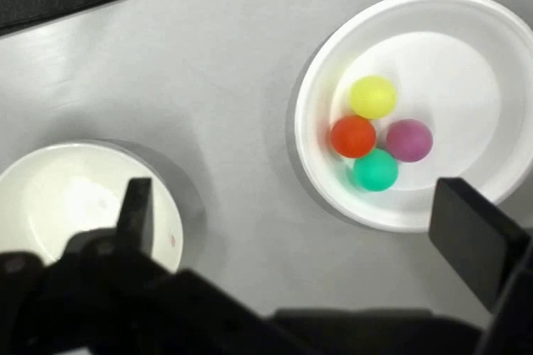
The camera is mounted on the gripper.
Find a red ball and give the pixel. column 354, row 137
Find the green ball. Give the pixel, then the depth in metres. column 375, row 169, 0.452 m
Give the pixel coordinates of a shallow white dish. column 456, row 70
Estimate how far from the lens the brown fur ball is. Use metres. Not visible.
Is a yellow ball visible? Reply YES or NO. YES.
